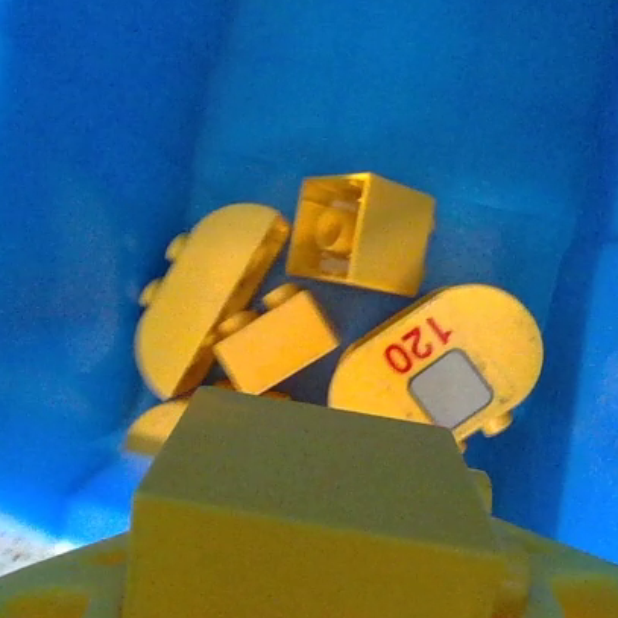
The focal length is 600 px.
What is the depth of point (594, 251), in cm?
17.5
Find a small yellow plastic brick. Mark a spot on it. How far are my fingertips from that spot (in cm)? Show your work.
Where the fingertips would meet: at (308, 557), depth: about 9.3 cm
Small yellow plastic brick: at (363, 225), depth: about 16.4 cm
Ahead = object depth - fingertip depth = 16.4 - 9.3 = 7.1 cm
Right of the fingertips: about 1.6 cm
Down from the fingertips: about -6.5 cm
Distance = sqrt(ahead^2 + right^2 + down^2) = sqrt(7.1^2 + 1.6^2 + (-6.5)^2) = 9.8 cm
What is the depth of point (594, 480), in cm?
14.7
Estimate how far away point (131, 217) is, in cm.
15.7
